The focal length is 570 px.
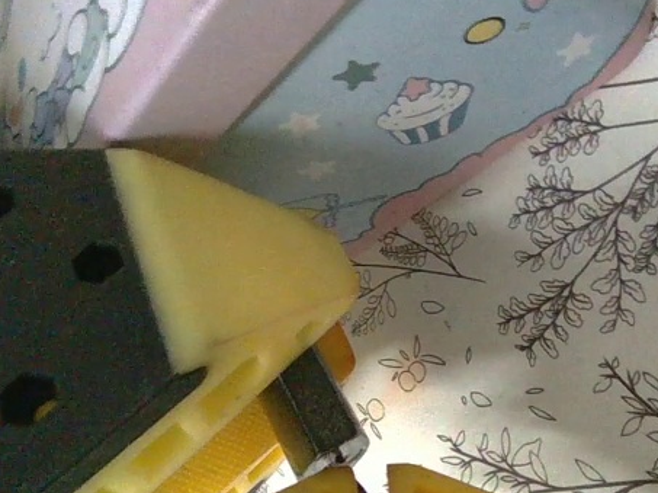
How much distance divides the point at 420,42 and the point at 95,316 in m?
0.06

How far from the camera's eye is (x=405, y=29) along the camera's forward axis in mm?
79

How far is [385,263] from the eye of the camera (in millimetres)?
142

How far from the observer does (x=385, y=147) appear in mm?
105

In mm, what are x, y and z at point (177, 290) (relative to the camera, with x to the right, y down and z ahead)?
(-19, 5, 71)

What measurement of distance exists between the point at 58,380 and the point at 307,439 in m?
0.04

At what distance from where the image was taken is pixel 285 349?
0.270ft

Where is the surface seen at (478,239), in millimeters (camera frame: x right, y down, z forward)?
(33, -2, 122)

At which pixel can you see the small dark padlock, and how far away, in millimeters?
(320,428), 85 millimeters

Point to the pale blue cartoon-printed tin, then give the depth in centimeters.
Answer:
(477, 74), 9.4 centimeters

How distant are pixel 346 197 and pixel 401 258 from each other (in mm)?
28

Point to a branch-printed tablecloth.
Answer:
(651,367)

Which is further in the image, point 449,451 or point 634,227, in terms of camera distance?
point 449,451

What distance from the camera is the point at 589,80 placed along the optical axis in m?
0.10

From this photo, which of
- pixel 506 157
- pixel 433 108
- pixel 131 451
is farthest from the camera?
pixel 506 157

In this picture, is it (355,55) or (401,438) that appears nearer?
(355,55)

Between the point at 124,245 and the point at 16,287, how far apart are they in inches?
0.52

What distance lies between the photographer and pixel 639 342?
0.10 meters

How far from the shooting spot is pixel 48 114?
0.11 m

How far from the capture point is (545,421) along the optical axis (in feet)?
0.35
